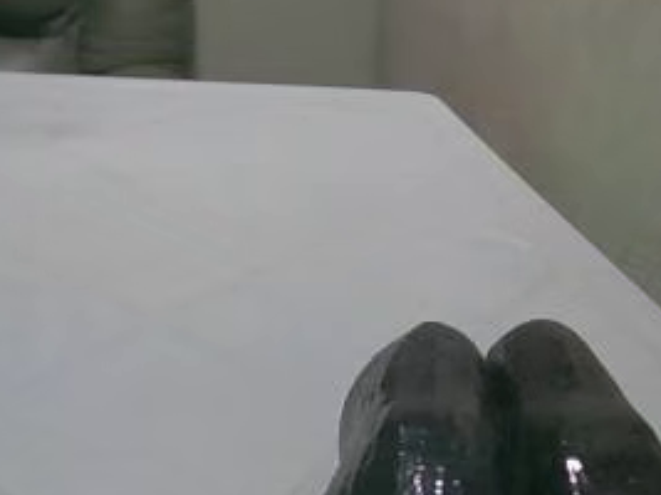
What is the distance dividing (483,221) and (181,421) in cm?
29.1

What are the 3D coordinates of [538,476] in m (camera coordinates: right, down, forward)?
(0.015, 0.016, 0.070)

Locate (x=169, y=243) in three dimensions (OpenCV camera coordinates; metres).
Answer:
(-0.081, -0.001, 0.521)

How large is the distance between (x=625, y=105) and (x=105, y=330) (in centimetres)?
66.8

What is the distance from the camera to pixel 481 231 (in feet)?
1.890

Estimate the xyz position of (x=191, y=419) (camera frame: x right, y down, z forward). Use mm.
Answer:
(-49, 61, 358)

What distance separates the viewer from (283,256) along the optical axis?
0.518m

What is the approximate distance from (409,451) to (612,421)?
16mm

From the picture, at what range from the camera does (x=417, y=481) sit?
68 millimetres

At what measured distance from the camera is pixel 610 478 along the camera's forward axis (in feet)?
0.225

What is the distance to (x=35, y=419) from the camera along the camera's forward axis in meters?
0.352

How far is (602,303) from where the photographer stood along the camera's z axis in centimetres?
48.7

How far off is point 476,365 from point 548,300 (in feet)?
1.312

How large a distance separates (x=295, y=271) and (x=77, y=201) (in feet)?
0.496

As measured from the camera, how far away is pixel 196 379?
1.263 ft

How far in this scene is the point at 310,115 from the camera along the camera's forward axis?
0.832m

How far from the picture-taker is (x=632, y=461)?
0.070m
